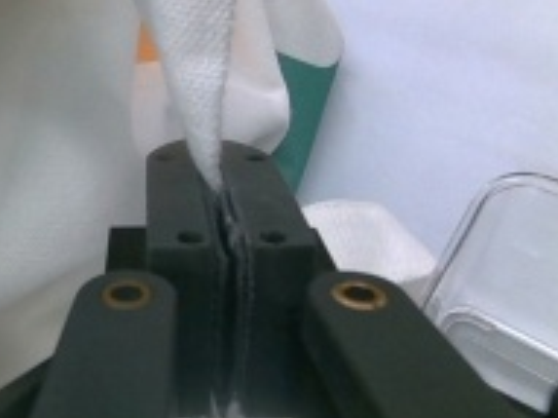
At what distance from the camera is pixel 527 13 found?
0.885 ft

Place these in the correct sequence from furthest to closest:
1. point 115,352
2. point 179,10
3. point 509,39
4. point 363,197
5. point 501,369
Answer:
1. point 509,39
2. point 363,197
3. point 501,369
4. point 179,10
5. point 115,352

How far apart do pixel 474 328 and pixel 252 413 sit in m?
0.14

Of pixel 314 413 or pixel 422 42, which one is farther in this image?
pixel 422 42

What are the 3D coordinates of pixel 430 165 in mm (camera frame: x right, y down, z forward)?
(52, -16, 239)

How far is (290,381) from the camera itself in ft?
0.28

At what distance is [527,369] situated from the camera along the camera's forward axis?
203mm

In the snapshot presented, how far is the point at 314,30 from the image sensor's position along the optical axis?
224 millimetres

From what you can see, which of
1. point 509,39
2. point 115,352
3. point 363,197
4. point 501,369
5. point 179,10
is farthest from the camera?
point 509,39

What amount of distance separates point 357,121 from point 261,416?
0.18m

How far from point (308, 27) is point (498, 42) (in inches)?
3.36

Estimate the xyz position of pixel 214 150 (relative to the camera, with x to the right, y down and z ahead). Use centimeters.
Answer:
(-1.1, -1.0, 10.4)

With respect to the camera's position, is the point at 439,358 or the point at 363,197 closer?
the point at 439,358

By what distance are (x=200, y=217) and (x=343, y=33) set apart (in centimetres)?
20.5

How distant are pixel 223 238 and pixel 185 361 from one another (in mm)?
17

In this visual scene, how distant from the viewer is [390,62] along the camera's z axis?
263 mm

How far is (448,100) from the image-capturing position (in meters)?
0.25

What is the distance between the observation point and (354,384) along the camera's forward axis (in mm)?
63

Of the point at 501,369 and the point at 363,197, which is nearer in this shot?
the point at 501,369

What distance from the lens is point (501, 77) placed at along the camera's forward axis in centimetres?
25.5

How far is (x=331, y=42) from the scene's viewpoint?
236 millimetres

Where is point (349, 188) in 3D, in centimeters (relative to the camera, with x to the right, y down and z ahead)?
(2.4, -0.8, 23.5)
